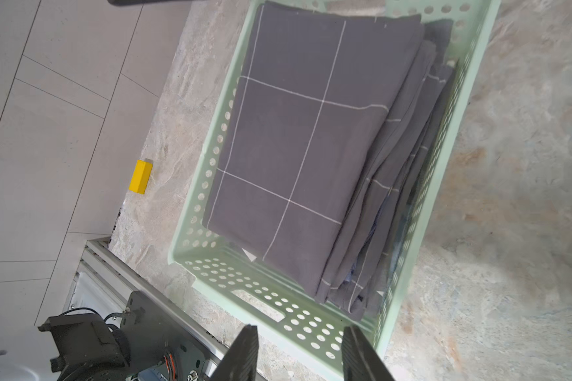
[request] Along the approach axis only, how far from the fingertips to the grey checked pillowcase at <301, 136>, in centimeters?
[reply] 16.0
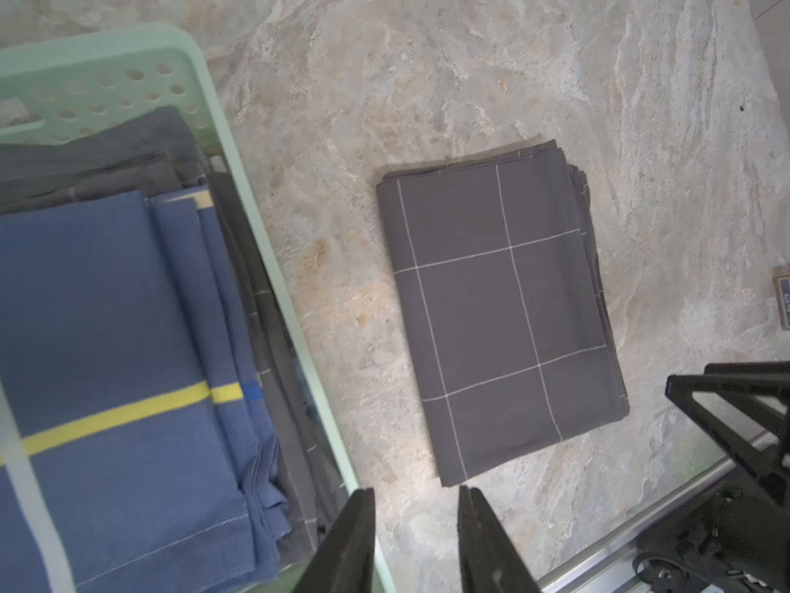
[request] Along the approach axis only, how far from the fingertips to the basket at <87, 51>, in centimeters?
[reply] 13.5
